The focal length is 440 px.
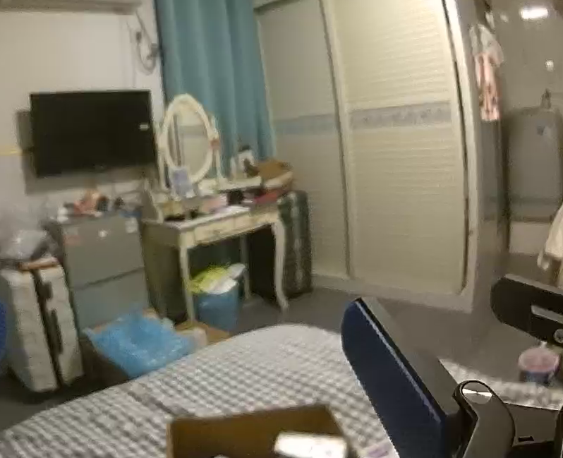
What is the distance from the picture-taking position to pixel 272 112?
3082 mm

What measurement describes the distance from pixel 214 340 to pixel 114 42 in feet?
5.687

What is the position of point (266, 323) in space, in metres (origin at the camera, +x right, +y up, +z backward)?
(-0.075, -0.557, -2.544)

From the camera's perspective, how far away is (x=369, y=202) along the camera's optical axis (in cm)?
270.2

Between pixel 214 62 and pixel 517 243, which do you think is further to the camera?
pixel 517 243

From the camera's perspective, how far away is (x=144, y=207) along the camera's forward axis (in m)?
2.344

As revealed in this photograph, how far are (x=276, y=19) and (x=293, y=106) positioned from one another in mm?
634

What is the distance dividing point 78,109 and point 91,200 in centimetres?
48.9

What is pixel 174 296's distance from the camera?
2335 millimetres

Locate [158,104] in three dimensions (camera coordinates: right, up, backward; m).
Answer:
(-0.721, 0.745, -2.444)

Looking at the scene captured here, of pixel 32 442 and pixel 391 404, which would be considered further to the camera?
pixel 32 442

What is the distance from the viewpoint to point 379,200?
2.647 meters

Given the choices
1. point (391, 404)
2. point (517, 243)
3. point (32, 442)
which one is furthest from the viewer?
point (517, 243)

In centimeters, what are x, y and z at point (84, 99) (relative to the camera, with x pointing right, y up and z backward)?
(-101.2, 67.2, -202.6)

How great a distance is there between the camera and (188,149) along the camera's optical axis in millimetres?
2566

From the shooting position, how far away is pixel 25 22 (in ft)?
5.866

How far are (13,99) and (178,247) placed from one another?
1.144m

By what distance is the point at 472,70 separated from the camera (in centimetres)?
219.9

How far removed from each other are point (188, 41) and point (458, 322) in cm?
233.3

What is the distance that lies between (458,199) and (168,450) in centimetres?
220.6

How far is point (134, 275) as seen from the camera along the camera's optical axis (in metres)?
2.025

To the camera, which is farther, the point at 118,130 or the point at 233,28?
the point at 233,28

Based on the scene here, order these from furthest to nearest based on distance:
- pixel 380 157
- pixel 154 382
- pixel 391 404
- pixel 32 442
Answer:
pixel 380 157 → pixel 154 382 → pixel 32 442 → pixel 391 404
